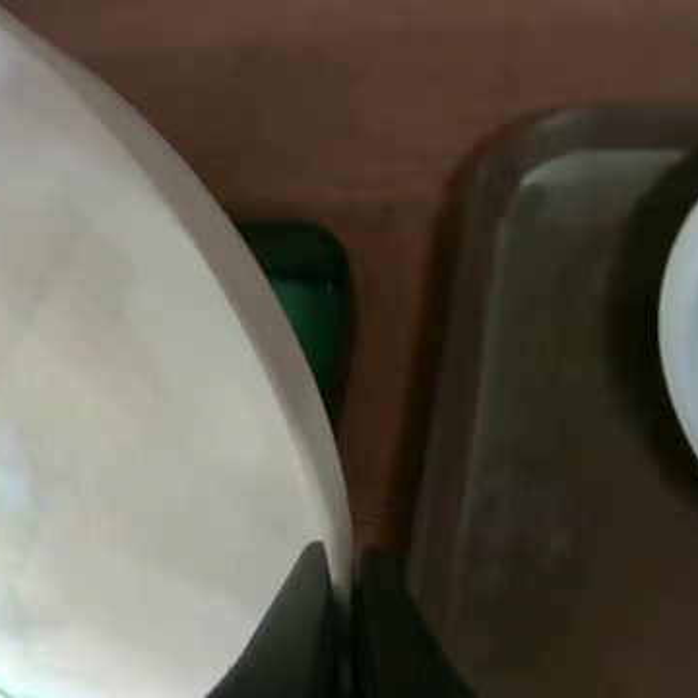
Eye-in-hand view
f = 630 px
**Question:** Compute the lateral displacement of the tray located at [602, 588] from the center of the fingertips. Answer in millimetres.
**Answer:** 84 to the right

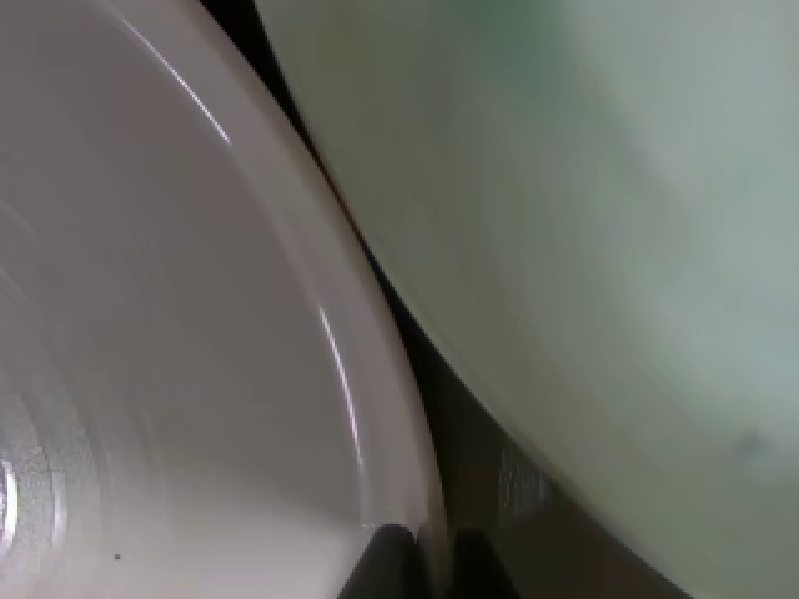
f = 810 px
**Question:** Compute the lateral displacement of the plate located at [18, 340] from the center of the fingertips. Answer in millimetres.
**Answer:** 52 to the left

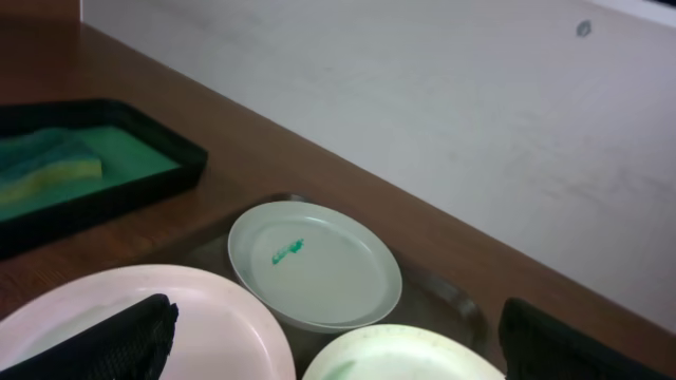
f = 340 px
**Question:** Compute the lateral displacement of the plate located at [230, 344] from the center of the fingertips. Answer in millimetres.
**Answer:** 80 to the left

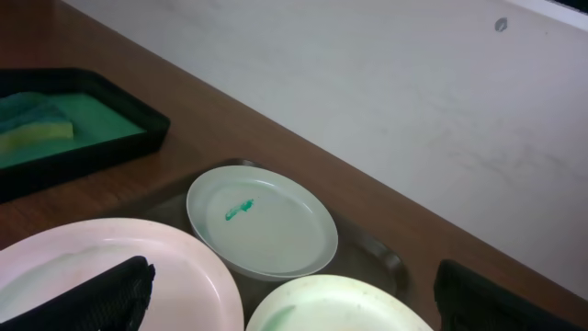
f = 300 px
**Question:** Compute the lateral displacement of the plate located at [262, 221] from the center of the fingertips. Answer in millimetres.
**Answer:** 39 to the left

